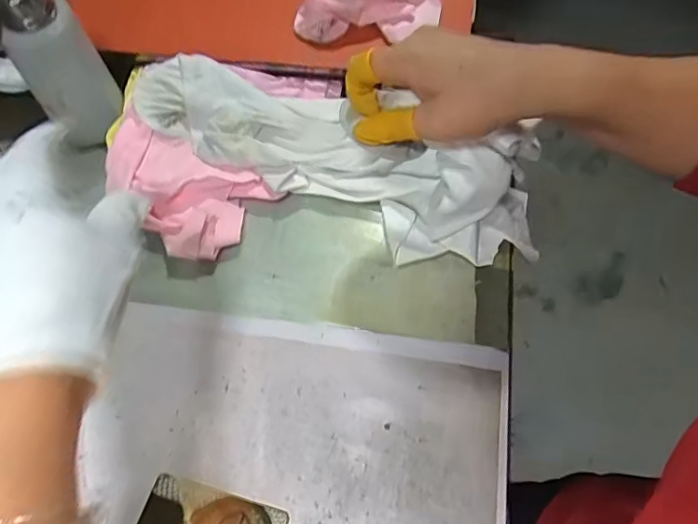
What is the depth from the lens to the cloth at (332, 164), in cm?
40.5
